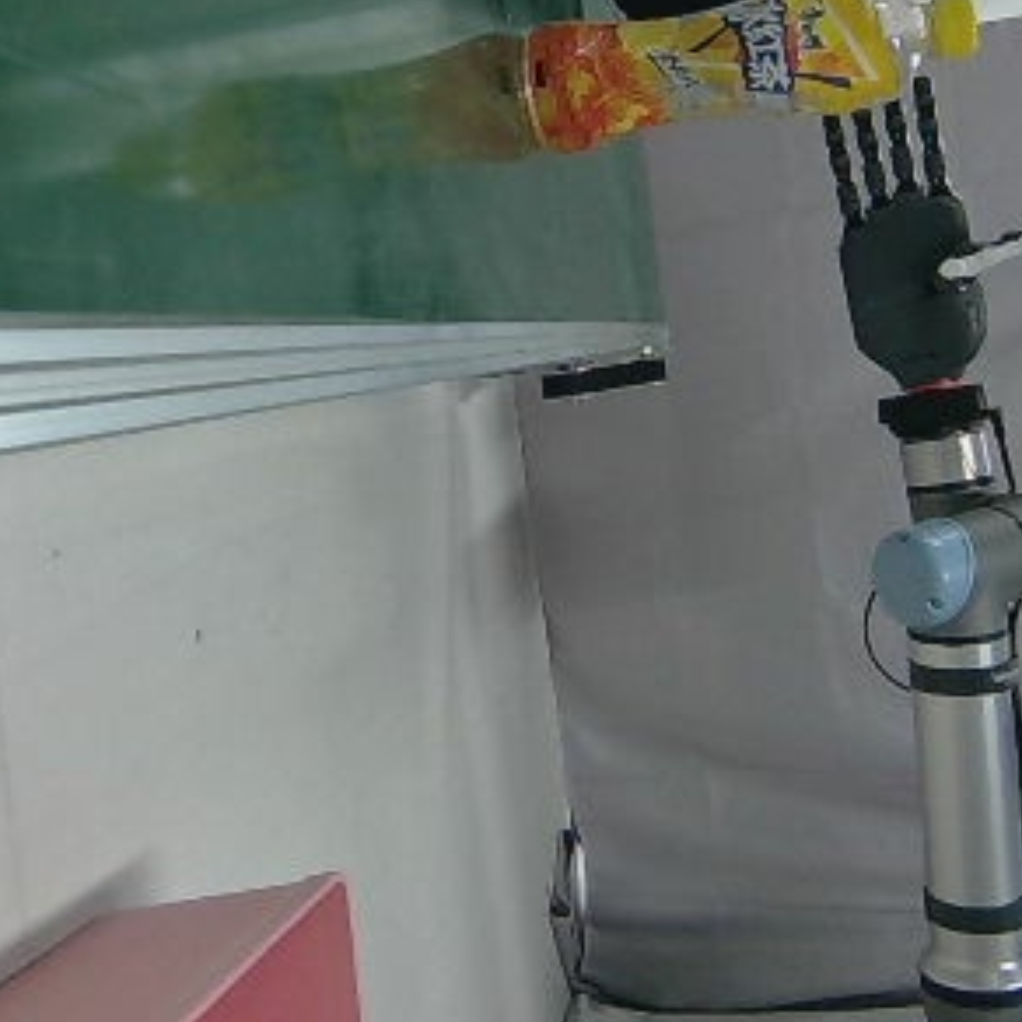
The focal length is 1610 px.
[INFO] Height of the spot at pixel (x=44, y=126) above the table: 0 in
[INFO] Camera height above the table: 4 in
